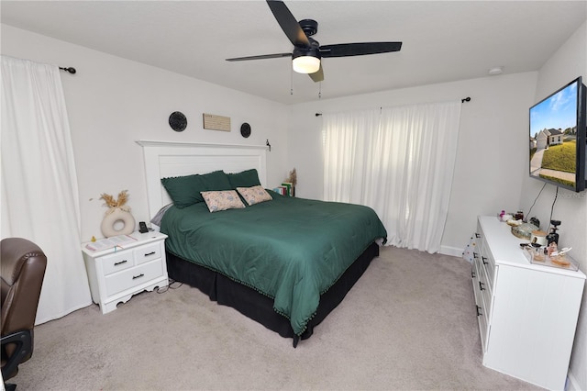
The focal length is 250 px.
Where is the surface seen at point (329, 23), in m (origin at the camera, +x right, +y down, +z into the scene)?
(0.27, -1.29, 1.89)

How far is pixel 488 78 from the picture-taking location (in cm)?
309

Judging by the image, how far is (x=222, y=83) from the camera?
3539 mm

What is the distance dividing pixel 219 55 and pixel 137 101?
108 centimetres

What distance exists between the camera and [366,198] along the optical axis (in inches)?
161

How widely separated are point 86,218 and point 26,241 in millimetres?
1349

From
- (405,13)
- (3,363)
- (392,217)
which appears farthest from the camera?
(392,217)

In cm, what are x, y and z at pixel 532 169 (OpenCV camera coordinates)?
(218, -24, 230)

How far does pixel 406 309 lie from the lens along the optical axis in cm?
233

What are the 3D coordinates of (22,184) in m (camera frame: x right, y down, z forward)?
(-2.17, -0.08, 2.03)

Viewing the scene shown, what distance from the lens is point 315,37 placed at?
6.96 ft

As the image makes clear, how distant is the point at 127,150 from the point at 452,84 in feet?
13.3

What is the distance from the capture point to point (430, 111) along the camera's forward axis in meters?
3.45

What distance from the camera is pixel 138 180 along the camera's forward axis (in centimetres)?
285

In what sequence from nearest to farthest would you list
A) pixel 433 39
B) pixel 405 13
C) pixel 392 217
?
pixel 405 13 → pixel 433 39 → pixel 392 217

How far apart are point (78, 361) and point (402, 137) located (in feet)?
13.6

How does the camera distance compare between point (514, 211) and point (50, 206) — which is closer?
point (50, 206)

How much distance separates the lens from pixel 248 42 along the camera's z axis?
7.29 feet

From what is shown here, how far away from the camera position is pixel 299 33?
1536 mm

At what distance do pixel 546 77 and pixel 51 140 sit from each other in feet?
15.4

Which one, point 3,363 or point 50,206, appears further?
point 50,206

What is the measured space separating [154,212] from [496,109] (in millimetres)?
4325

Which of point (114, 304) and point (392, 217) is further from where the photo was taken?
point (392, 217)
